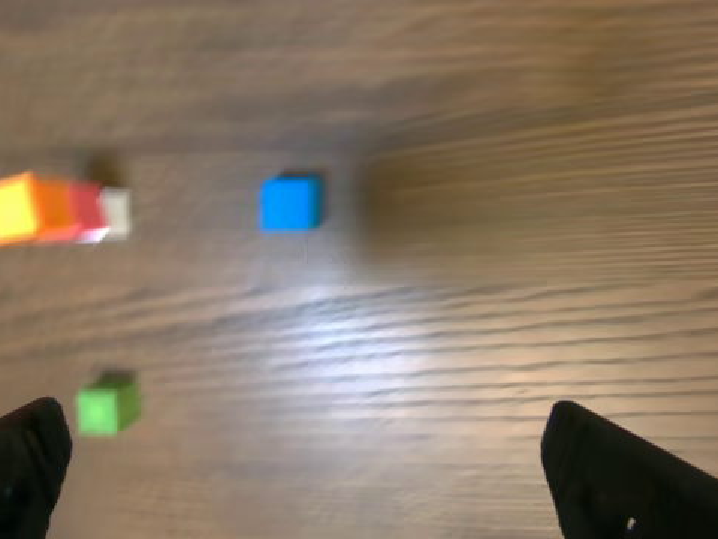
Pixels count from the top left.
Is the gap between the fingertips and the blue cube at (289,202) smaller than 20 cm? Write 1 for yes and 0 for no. 1
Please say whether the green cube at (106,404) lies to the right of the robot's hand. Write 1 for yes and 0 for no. 0
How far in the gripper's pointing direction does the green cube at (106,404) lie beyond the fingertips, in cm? 14.1 cm ahead.
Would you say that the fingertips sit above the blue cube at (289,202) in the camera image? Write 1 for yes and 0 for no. 0.
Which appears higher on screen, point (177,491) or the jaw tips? In the image, the jaw tips appear higher than point (177,491).
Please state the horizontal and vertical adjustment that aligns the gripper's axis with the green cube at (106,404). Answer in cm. The gripper should go 12.0 cm left and 12.9 cm down.
